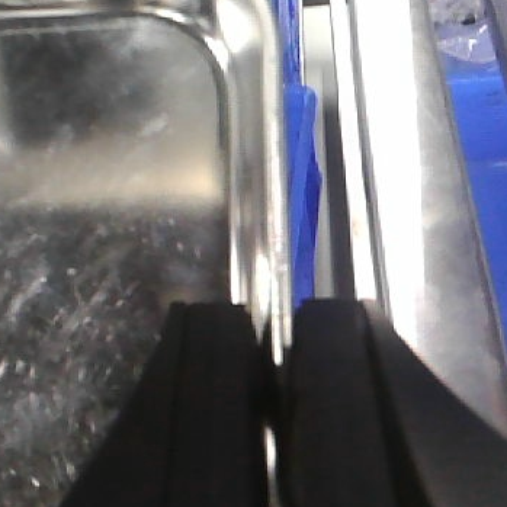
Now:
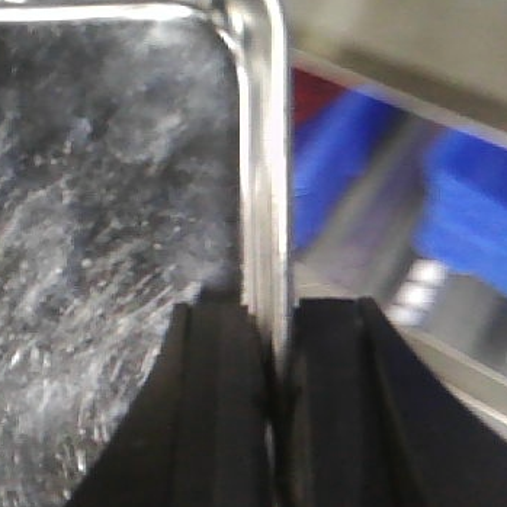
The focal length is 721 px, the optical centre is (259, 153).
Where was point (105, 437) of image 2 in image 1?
[96, 446]
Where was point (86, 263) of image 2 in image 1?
[72, 271]
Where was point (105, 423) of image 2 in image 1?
[95, 433]
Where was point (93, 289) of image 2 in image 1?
[80, 298]
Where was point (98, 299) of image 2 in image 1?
[85, 307]
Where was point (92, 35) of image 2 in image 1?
[73, 39]
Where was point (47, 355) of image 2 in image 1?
[33, 366]
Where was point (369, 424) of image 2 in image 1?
on the gripper
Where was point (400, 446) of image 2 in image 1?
on the gripper
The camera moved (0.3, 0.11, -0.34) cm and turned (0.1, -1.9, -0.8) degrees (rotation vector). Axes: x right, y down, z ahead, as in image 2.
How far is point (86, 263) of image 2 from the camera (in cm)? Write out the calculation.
Match in image 1: (72, 271)
Lens distortion: small
With the camera's turn undone = (72, 271) rotated by (-0.1, 1.9, 0.8) degrees = (96, 269)
Shift in x = 96 − 86 = 10 px
Pixels from centre = 96 − 259 = -163 px
Depth = (focal length × move right − pixels from centre × move ahead) / shift = (721 × 0.3 − (-163) × (-0.34)) / 10 = (216.3 − 55.42) / 10 = 160.88 / 10 = 16.1 cm
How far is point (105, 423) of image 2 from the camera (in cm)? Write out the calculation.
Match in image 1: (95, 433)
Lens distortion: small
With the camera's turn undone = (95, 433) rotated by (-0.1, 1.9, 0.8) degrees = (116, 430)
Shift in x = 116 − 105 = 11 px
Pixels from centre = 116 − 259 = -143 px
Depth = (focal length × move right − pixels from centre × move ahead) / shift = (721 × 0.3 − (-143) × (-0.34)) / 11 = (216.3 − 48.62) / 11 = 167.68 / 11 = 15.2 cm
